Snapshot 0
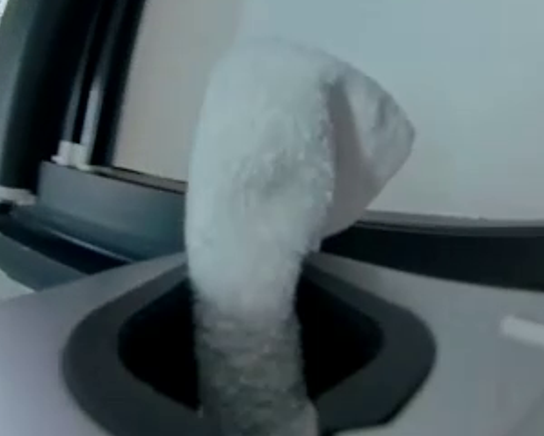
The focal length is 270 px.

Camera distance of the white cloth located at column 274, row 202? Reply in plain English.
That's 8.9 centimetres.
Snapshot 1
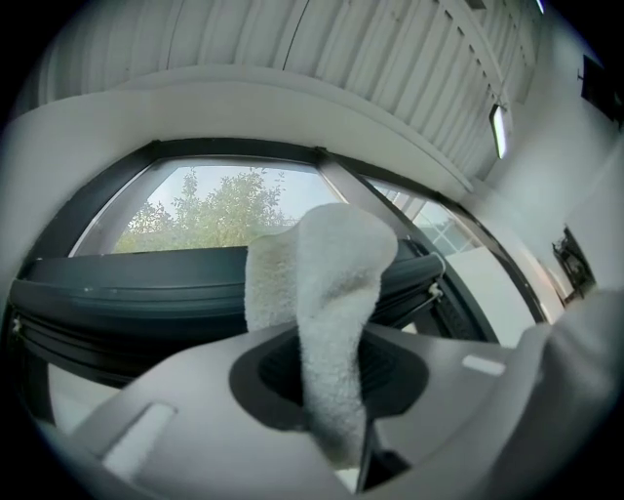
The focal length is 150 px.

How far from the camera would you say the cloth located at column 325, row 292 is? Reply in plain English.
I'd estimate 8.9 centimetres.
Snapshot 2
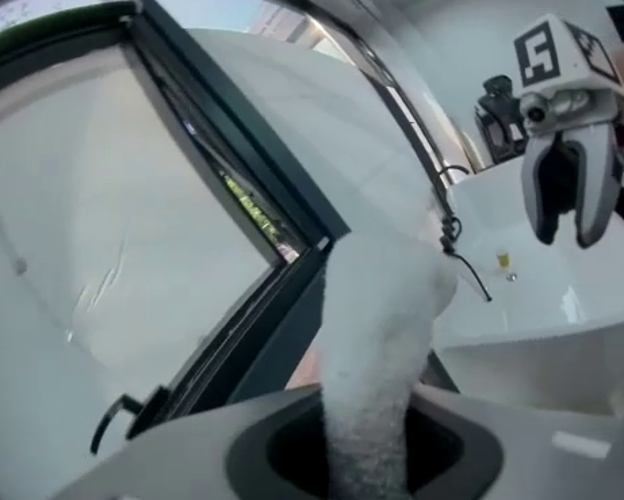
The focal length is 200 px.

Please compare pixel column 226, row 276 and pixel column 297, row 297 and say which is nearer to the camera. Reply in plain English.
pixel column 297, row 297
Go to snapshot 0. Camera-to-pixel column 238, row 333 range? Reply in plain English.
It's 9.6 centimetres away.
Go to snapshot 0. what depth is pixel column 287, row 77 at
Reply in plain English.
Its depth is about 8.6 centimetres.
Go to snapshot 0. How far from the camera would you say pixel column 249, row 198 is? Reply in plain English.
That's 8.7 centimetres.
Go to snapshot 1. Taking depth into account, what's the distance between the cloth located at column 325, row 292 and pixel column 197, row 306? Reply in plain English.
I get 13.0 centimetres.
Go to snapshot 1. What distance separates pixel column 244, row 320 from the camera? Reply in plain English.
The camera is 12.7 centimetres from pixel column 244, row 320.
